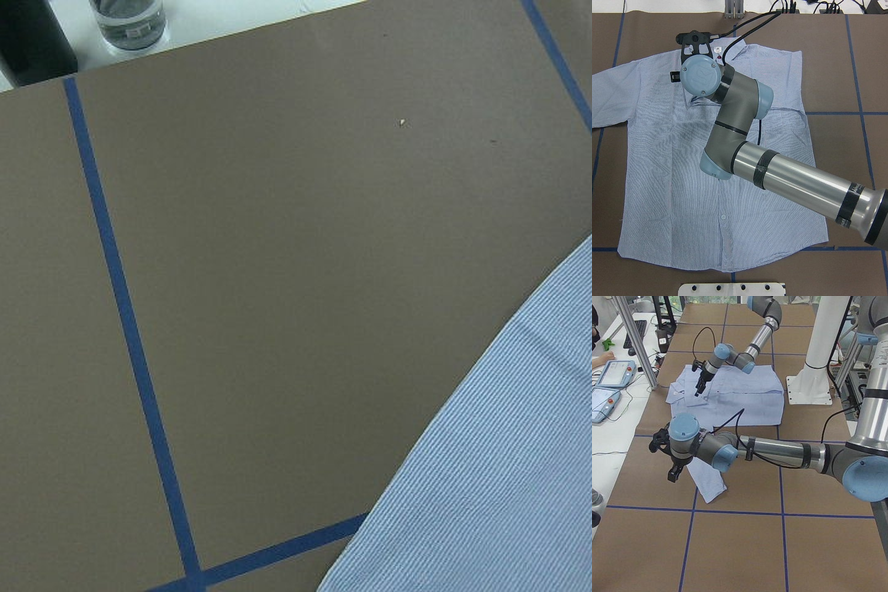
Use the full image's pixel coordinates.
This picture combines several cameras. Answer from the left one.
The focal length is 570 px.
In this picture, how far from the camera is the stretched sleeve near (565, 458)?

0.398 meters

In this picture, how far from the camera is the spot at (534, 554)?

0.379 meters

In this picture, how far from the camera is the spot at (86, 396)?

0.404 meters

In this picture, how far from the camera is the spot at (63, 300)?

0.424 meters

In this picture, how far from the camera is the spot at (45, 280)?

0.427 meters

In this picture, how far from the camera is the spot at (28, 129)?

0.463 meters

